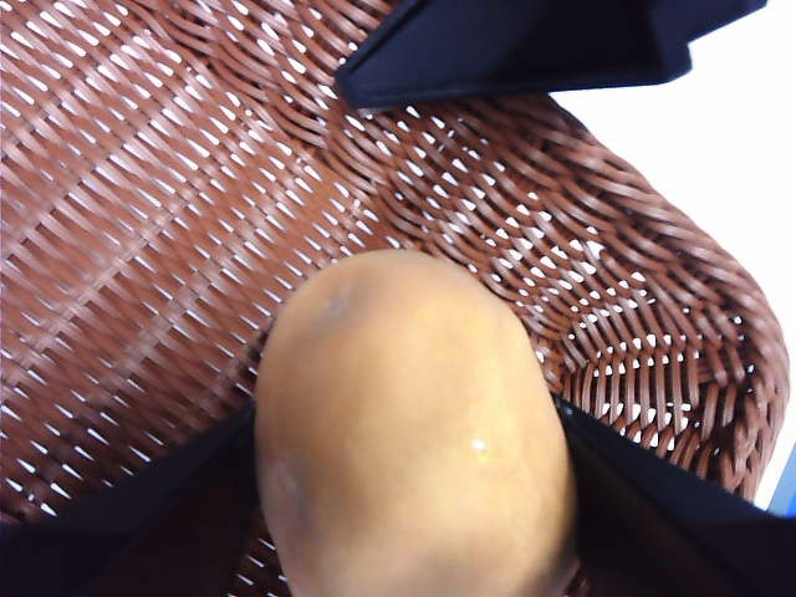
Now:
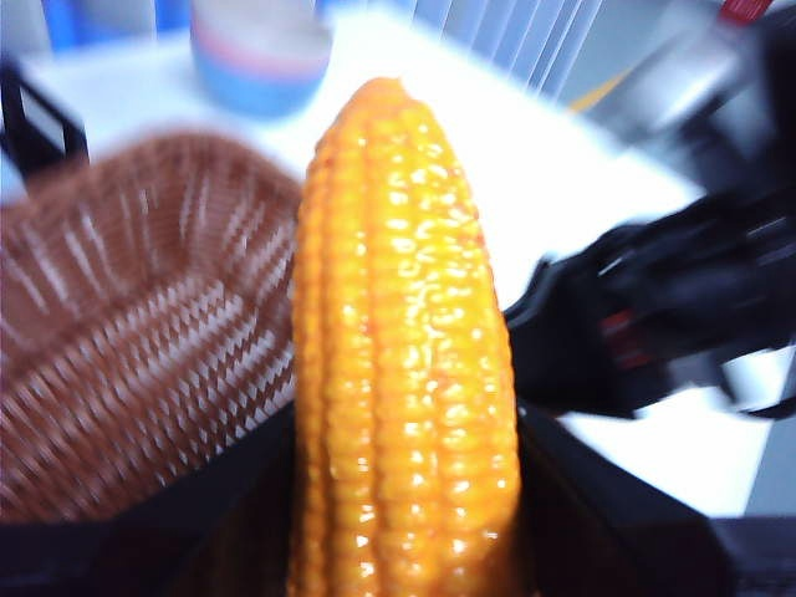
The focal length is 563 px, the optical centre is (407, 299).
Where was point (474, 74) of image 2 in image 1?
out of view
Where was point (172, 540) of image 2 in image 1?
on the gripper
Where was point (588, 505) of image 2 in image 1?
on the gripper
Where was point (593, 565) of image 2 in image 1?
on the gripper
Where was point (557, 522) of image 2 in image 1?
on the gripper
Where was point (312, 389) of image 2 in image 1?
moved
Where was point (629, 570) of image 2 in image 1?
on the gripper
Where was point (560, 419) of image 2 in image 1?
on the gripper
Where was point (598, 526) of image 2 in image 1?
on the gripper
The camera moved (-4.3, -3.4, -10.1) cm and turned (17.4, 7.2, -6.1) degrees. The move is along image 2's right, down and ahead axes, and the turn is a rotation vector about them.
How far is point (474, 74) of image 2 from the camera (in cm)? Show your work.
Match in image 1: out of view, so can't triangulate
Estimated depth ≈ 92.0 cm
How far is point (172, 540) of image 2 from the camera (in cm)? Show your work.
Match in image 1: it moves with the camera, so can't triangulate
Estimated depth ≈ 8.1 cm
